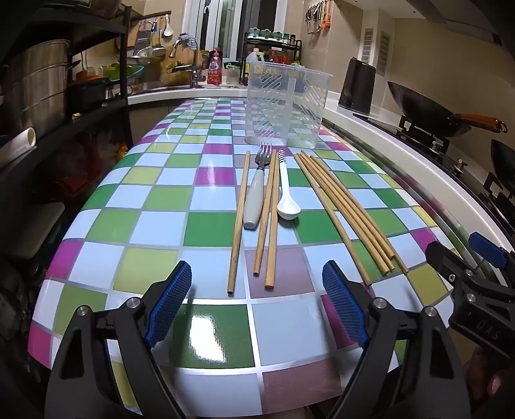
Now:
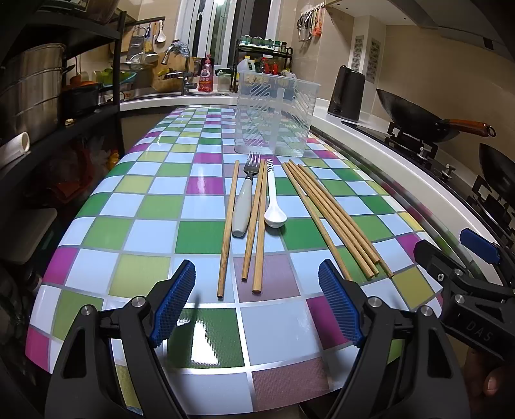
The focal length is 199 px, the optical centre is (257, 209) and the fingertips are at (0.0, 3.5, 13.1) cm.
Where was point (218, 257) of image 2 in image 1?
[228, 250]
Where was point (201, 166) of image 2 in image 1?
[211, 156]
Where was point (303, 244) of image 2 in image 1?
[317, 237]
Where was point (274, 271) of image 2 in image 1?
[287, 265]
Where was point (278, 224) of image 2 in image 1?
[291, 216]
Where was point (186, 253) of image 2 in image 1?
[195, 246]
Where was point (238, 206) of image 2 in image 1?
[249, 197]
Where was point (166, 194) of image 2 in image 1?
[174, 185]
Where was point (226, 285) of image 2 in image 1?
[237, 280]
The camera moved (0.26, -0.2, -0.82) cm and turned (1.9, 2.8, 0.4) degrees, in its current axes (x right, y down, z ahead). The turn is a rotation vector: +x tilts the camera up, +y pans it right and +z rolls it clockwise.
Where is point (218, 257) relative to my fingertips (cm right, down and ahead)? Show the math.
Match in image 1: (228, 250)
Lens distortion: small
With the camera's turn undone = (228, 250) rotated by (-1.9, -2.8, -0.4) degrees = (218, 258)
Shift in y = 258 - 257 = 1 px, too small to triangulate
Depth: about 16.3 cm
Right of the camera: about -3.4 cm
Down from the camera: about 4.1 cm
Offset = (right, down, depth) - fingertips = (-3.4, 4.1, 16.3) - (0.0, 3.5, 13.1) = (-3.4, 0.6, 3.2) cm
Between the fingers? no
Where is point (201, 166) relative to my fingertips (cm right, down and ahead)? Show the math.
Match in image 1: (211, 156)
Lens distortion: small
With the camera's turn undone = (211, 156) rotated by (-1.9, -2.8, -0.4) degrees = (201, 163)
Shift in y = 163 - 166 = -3 px, too small to triangulate
Depth: about 29.9 cm
Right of the camera: about -8.9 cm
Down from the camera: about -6.9 cm
Offset = (right, down, depth) - fingertips = (-8.9, -6.9, 29.9) - (0.0, 3.5, 13.1) = (-8.9, -10.4, 16.8) cm
Between the fingers? no
